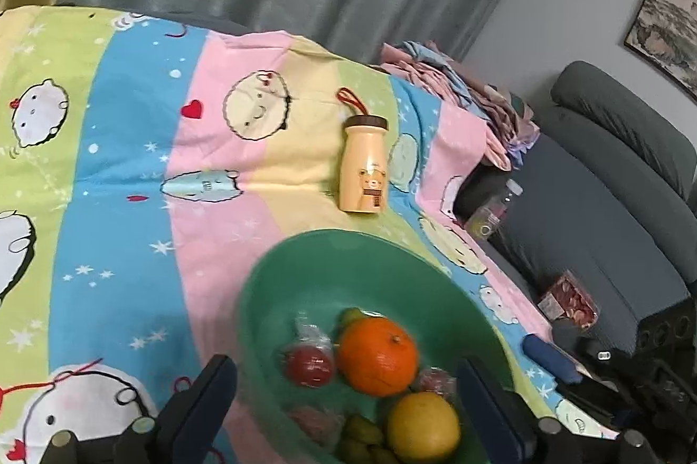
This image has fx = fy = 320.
Input: Suppose a depth sensor's output is colored so far things are bright and near things are dark. Which of the drink bottle seen at (491, 208) or the yellow citrus fruit seen at (423, 428) shows up darker?
1: the yellow citrus fruit
2: the drink bottle
Output: 1: the yellow citrus fruit
Input: Rebuilding this photo as paper cutout layers, should the drink bottle seen at (491, 208) be placed in front of the yellow citrus fruit seen at (423, 428)?
1: no
2: yes
Output: 1: no
Input: Which way should the gripper drift, left or right, to bump into the drink bottle seen at (491, 208)?
1: left
2: right
Output: 2: right
Input: If the arm must stay on the far side of the yellow bear-print bottle seen at (363, 170) from the drink bottle seen at (491, 208), which side of the yellow bear-print bottle seen at (363, 170) should it be on, right or left?
1: left
2: right
Output: 1: left
